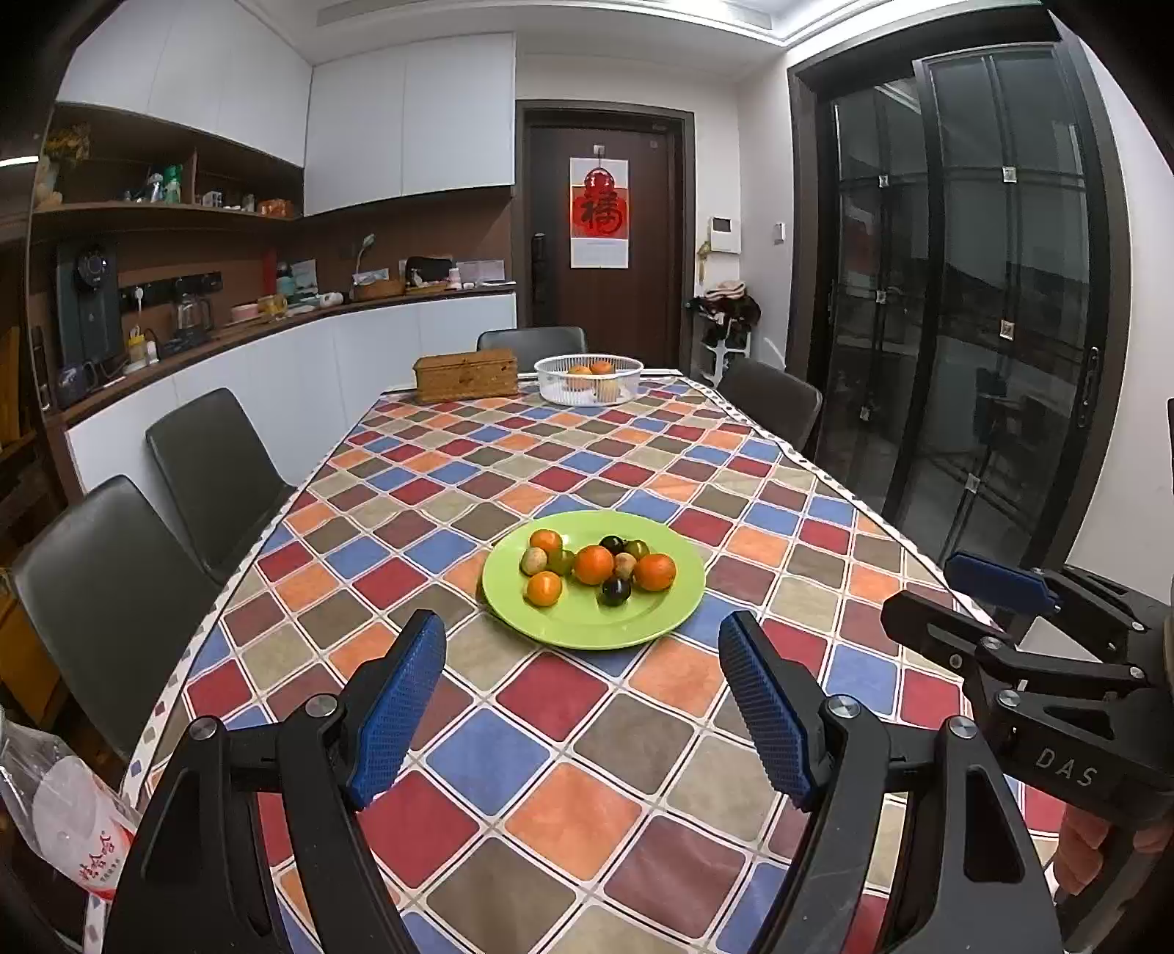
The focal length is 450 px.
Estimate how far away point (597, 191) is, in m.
2.103
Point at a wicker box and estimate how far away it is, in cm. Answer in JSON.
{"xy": [464, 376], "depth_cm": 104.5}
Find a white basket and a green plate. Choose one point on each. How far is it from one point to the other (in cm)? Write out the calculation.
White basket: pixel (589, 380), depth ≈ 94.5 cm
Green plate: pixel (588, 632), depth ≈ 37.4 cm
Offset in the image plane ≈ 36.7 cm
Depth offset = 94.5 - 37.4 = 57.1 cm
Total distance = √(offset in the image plane² + depth offset²) = √(36.7² + 57.1²) = 67.9 cm
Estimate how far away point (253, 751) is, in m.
0.064
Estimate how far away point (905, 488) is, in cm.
136.2
